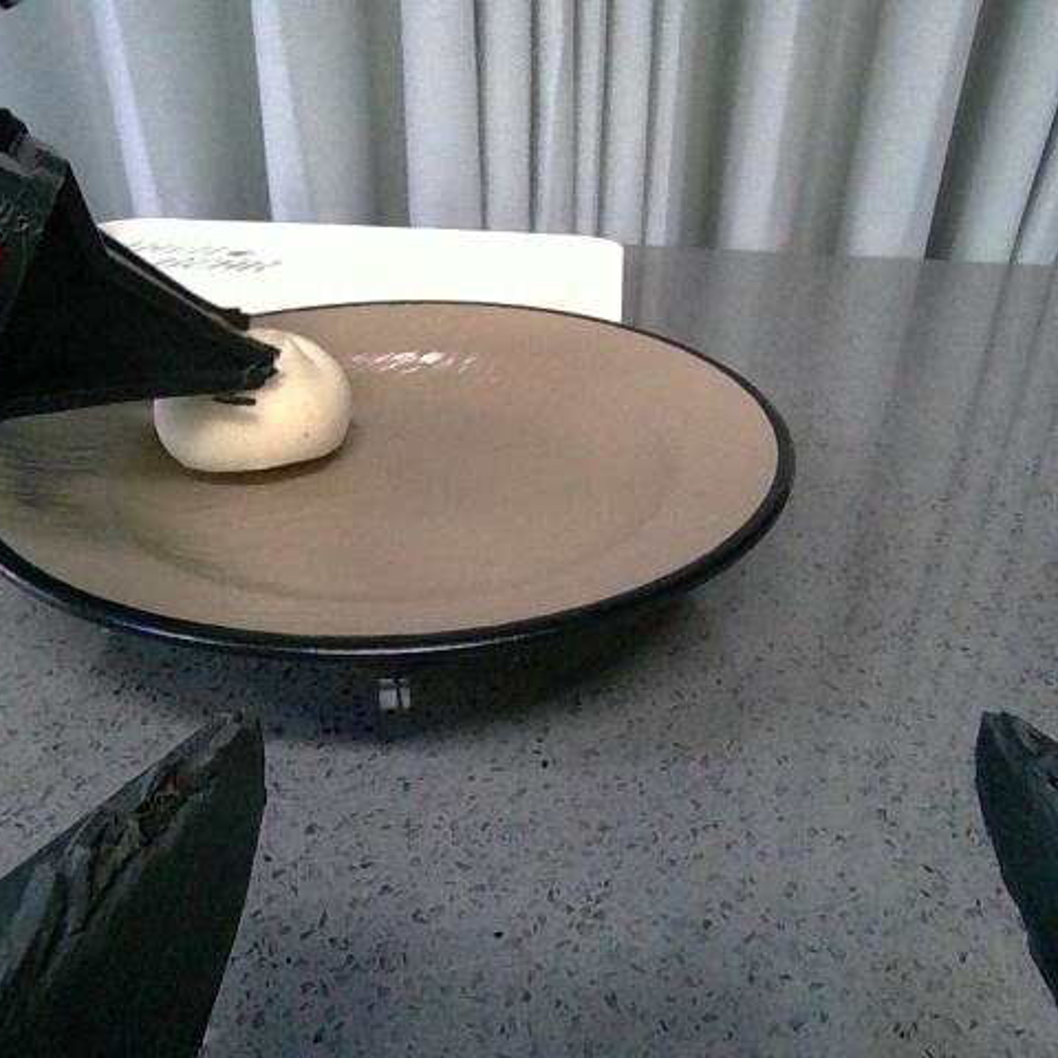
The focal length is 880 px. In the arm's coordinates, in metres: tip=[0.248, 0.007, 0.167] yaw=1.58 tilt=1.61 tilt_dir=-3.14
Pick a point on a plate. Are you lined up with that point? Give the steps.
Plate: pixel (545, 472)
Spot straight below the gripper: below the image
Gap right in the image ≈ -0.004 m
Gap up in the image ≈ 0.181 m
Image right, in the arm's axes = (cos(yaw), sin(yaw)) = (cos(1.58), sin(1.58)) = (-0.009, 1.000)
Image up, in the arm's axes = (-sin(yaw), cos(yaw)) = (-1.000, -0.009)
Move = gap right × image right + gap up × image up = -0.004 × (-0.009, 1.000) + 0.181 × (-1.000, -0.009) = (-0.181, -0.006) m
Goal = tip + move = (0.248, 0.007) + (-0.181, -0.006) = (0.067, 0.001) m
Length of the move = √((-0.181)² + (-0.006)²) = 0.181 m
Lined up (within 0.02 m)? 0.181 ≥ 0.02, so no
